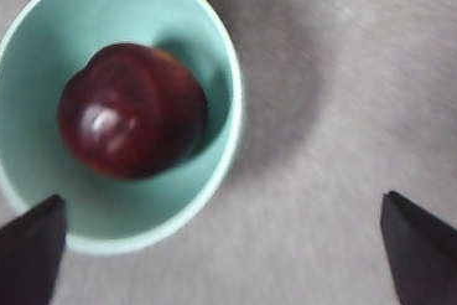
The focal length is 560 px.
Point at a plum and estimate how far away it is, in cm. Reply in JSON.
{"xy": [131, 117], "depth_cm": 22.7}
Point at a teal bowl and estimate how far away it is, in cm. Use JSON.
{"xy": [107, 4], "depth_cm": 26.8}
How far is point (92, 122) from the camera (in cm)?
22.9
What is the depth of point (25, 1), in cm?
32.0
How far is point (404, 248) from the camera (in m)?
0.11
